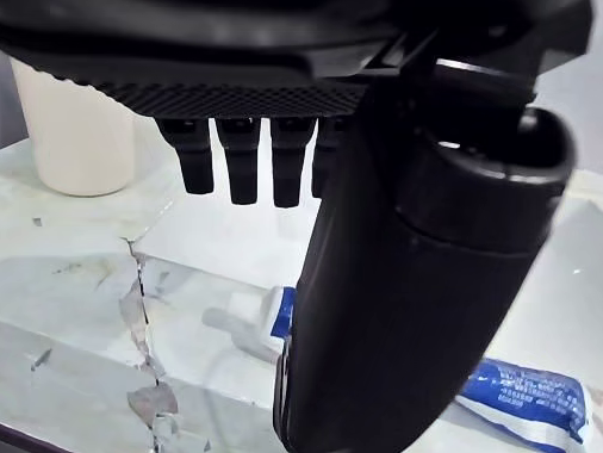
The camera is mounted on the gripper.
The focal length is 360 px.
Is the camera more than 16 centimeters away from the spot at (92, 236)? Yes.
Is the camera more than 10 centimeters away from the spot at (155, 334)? Yes.
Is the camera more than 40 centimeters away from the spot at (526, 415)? No.
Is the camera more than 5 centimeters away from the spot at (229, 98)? Yes.
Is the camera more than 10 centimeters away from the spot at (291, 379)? No.
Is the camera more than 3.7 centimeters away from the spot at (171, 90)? Yes.
